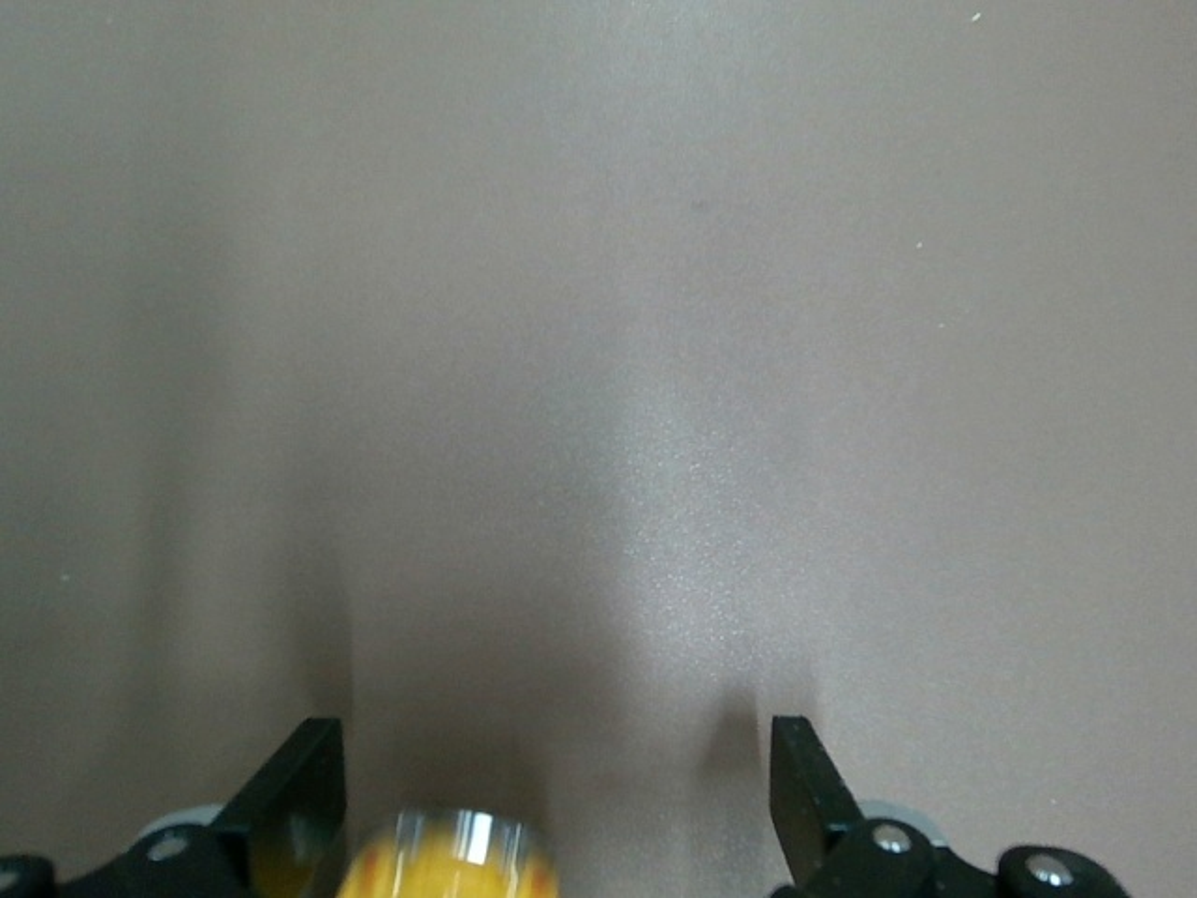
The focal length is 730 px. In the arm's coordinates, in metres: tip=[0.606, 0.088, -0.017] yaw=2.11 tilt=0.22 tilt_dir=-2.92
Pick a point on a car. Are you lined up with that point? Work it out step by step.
Car: pixel (449, 857)
Where the gripper would land: (558, 731)
Offset right in the image ≈ -0.021 m
Offset up in the image ≈ -0.015 m
Image right, in the arm's axes = (cos(yaw), sin(yaw)) = (cos(2.11), sin(2.11)) = (-0.513, 0.858)
Image up, in the arm's axes = (-sin(yaw), cos(yaw)) = (-0.858, -0.513)
Move = offset right * image right + offset up * image up = -0.021 * (-0.513, 0.858) + (-0.015) * (-0.858, -0.513) = (0.024, -0.010) m
New position = tip + move = (0.606, 0.088) + (0.024, -0.010) = (0.630, 0.078) m
Length of the move = sqrt(0.024^2 + (-0.010)^2) = 0.026 m
Lined up (within 0.02 m)? 0.026 >= 0.02, so no
